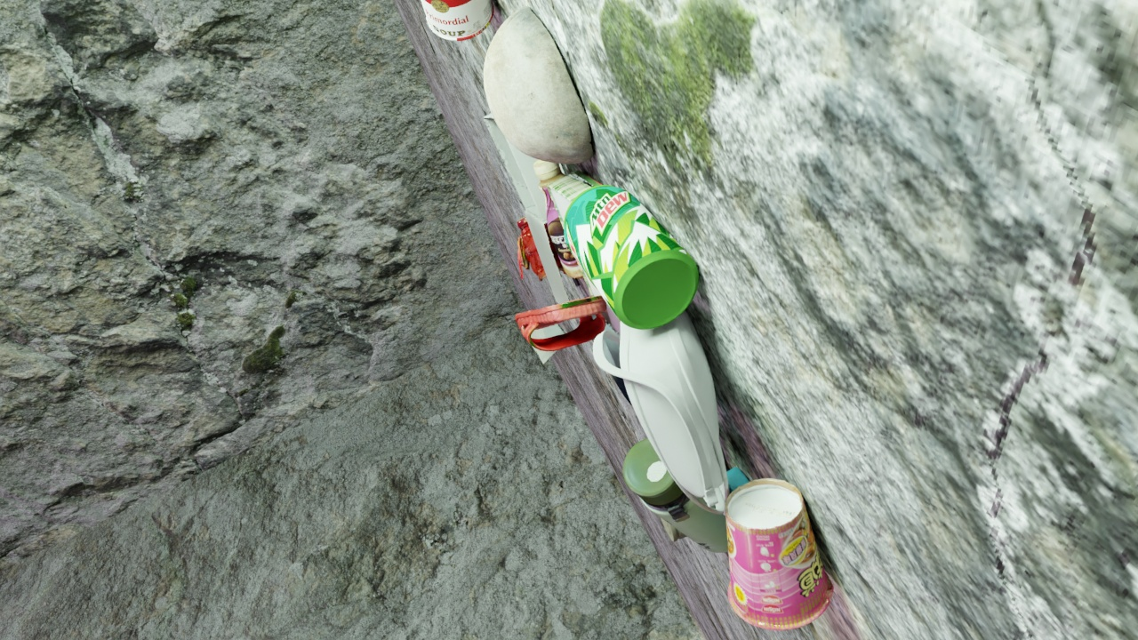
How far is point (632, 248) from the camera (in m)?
0.718
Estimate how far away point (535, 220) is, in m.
1.164
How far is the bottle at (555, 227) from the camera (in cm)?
108.8
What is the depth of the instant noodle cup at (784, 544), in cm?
75.5
